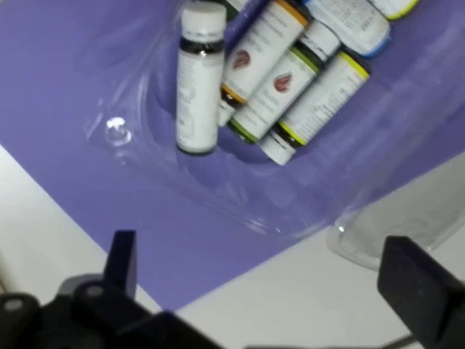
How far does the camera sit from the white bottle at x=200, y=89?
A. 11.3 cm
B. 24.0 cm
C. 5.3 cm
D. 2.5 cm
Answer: B
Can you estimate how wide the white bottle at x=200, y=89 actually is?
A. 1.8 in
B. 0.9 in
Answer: B
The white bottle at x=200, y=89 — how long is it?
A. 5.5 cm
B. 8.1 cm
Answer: B
